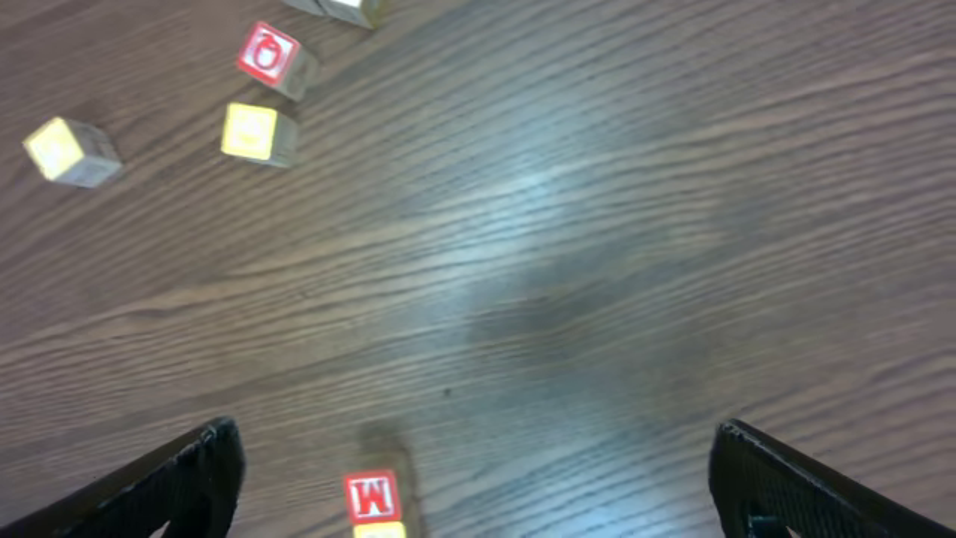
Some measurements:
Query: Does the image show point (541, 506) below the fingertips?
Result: Yes
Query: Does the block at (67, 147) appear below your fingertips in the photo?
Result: No
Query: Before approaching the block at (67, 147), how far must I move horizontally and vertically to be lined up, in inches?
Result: 9.9 in to the left / 0.6 in up
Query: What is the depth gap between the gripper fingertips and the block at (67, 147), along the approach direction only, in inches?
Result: Around 8.9 in
